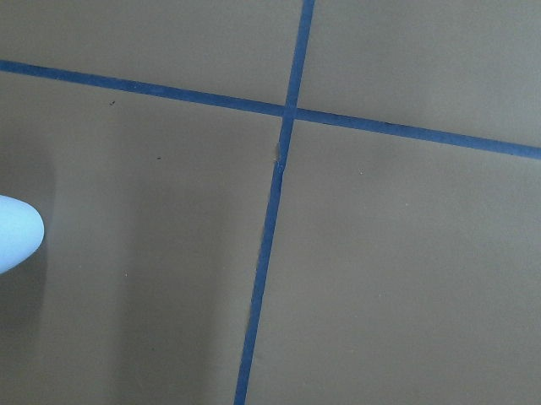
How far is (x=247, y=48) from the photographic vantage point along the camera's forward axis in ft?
1.14

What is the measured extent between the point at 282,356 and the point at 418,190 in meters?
0.20

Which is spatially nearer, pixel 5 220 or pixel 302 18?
pixel 5 220

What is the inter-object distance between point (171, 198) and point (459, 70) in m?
0.28

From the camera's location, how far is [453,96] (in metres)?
0.34

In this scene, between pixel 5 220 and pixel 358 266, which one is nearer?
pixel 5 220

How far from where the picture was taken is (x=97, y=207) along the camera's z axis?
35.6 cm

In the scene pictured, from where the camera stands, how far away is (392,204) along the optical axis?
13.80 inches

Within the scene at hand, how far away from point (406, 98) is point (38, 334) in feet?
1.31

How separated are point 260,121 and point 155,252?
0.502ft

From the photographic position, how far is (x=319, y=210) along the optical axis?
352mm

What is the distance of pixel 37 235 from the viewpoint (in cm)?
34.5

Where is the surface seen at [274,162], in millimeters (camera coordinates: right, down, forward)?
(2, -35, 351)

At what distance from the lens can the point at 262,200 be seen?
1.157 ft

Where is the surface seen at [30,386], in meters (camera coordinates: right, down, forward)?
(-0.227, 0.174, 0.365)

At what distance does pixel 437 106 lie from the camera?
1.135ft

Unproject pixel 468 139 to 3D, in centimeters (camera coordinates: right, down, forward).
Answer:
(17.5, -5.5, 34.7)

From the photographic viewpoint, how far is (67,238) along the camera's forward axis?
1.174 feet

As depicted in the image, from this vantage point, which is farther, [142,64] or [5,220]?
[142,64]

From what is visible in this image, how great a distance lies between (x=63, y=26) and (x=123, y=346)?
0.30 metres

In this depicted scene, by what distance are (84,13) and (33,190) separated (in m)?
0.17
